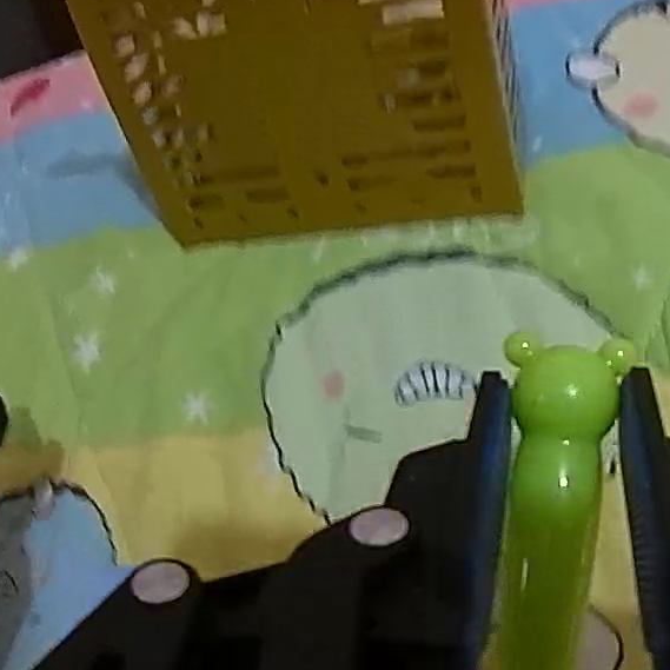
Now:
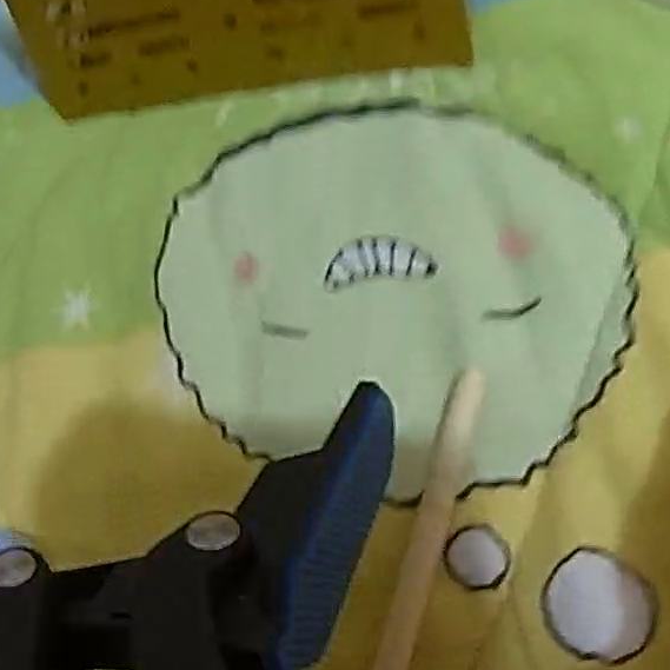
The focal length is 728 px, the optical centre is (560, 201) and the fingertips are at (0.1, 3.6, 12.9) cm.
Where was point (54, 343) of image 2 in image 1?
[178, 432]
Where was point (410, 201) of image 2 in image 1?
[463, 335]
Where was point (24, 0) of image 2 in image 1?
[143, 144]
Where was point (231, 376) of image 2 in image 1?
[320, 466]
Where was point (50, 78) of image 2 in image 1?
[167, 209]
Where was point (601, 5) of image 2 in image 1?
[631, 163]
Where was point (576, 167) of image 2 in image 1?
[596, 311]
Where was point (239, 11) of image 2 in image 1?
[330, 170]
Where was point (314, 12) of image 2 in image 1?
[390, 173]
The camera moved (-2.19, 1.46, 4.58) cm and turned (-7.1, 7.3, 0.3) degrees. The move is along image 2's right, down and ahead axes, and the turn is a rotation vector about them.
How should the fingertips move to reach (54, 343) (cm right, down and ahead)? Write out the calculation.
Match in image 1: (178, 432)
Lens distortion: too large to triangulate
Depth by eye ≈ 14.9 cm
Right of the camera ≈ -12.8 cm
Down from the camera ≈ 3.6 cm
Offset = (right, down, depth) - fingertips = (-12.8, 3.6, 14.9) - (0.1, 3.6, 12.9) = (-12.9, 0.0, 2.0) cm
If I closed now, would that point be between the fingertips? no
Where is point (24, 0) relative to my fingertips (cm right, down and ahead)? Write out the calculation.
Match in image 1: (143, 144)
Lens distortion: too large to triangulate
Depth by eye ≈ 17.6 cm
Right of the camera ≈ -16.9 cm
Down from the camera ≈ -6.3 cm
Offset = (right, down, depth) - fingertips = (-16.9, -6.3, 17.6) - (0.1, 3.6, 12.9) = (-17.0, -9.9, 4.7) cm
If I closed now, would that point be between the fingertips? no
